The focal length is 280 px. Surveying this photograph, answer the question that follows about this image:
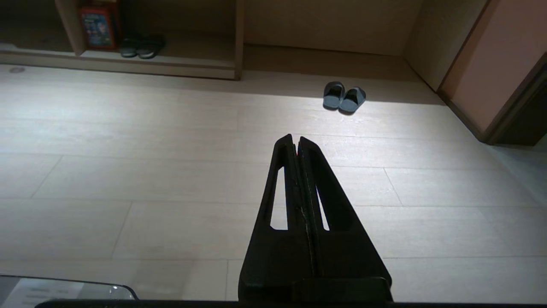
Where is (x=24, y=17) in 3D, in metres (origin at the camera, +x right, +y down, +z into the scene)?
(-1.488, -0.811, 1.626)

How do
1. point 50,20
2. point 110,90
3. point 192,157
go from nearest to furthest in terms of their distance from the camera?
1. point 192,157
2. point 110,90
3. point 50,20

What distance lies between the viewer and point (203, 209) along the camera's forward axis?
882 mm

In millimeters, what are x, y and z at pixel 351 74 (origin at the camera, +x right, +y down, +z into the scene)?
(479, -502, 1736)

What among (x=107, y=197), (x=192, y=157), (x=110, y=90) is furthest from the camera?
(x=110, y=90)

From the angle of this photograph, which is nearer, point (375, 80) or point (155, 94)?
point (155, 94)

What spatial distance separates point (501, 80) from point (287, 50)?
1.216m

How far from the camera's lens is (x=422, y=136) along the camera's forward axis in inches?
52.06

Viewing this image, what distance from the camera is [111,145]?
1.048 m

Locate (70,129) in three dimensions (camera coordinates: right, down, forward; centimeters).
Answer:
(-81.3, -9.9, 108.7)

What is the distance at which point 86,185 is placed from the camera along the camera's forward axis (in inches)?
35.33

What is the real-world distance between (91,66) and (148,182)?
2.951 feet

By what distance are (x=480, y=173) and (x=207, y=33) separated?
1.679 m

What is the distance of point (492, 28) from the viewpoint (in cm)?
131.0

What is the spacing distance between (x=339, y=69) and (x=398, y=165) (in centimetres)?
86.5

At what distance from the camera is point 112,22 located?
1.423m

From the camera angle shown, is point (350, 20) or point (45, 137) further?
point (350, 20)

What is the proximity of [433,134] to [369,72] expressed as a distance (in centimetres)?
62.4

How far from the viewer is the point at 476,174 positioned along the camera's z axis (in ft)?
3.810

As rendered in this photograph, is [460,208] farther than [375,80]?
No

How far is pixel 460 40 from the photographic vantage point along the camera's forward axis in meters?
1.490

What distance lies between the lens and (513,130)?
128.4 centimetres

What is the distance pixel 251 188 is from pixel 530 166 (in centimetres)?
128.2
